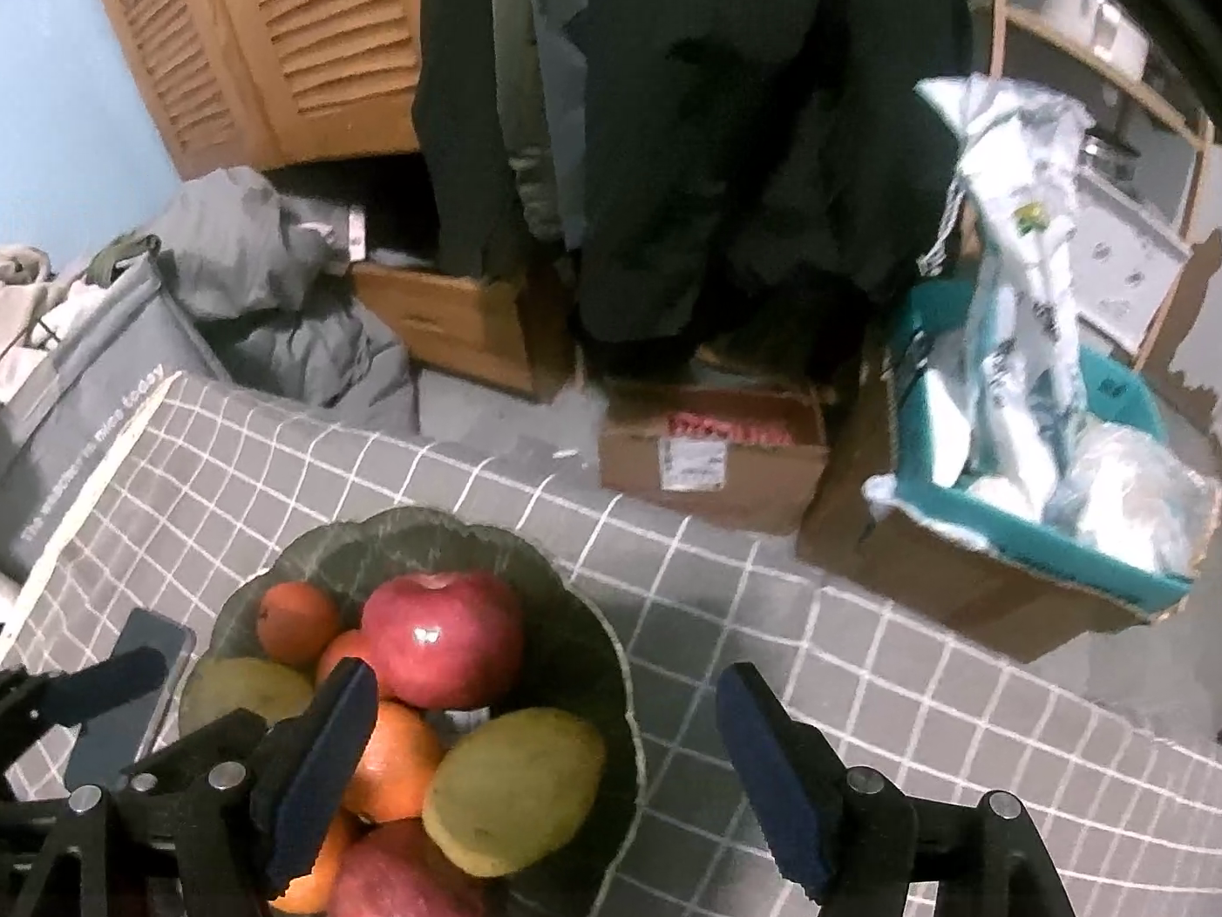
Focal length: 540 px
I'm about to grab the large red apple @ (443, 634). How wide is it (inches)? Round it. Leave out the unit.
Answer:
3
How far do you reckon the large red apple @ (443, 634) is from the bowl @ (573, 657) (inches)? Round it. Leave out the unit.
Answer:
2
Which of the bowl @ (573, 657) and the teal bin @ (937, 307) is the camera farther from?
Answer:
teal bin
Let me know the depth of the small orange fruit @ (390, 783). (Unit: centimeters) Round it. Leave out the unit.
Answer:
20
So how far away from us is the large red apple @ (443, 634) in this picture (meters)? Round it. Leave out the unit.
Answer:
0.22
